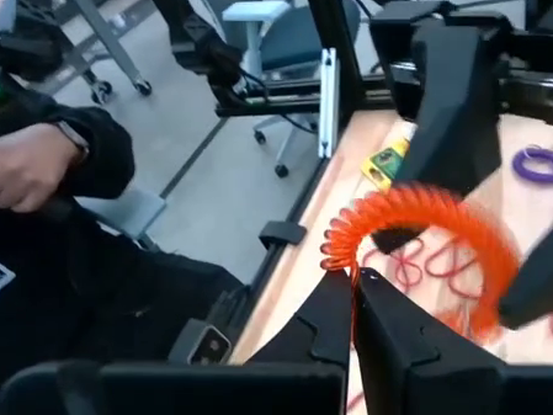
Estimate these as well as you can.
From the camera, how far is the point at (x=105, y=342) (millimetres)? 757mm
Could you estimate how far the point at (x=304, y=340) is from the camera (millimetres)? 63mm
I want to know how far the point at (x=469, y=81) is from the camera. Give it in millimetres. 124mm
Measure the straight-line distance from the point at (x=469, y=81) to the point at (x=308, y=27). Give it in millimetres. 1732mm
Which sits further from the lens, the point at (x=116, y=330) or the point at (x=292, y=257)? the point at (x=116, y=330)
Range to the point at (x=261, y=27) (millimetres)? 1547mm
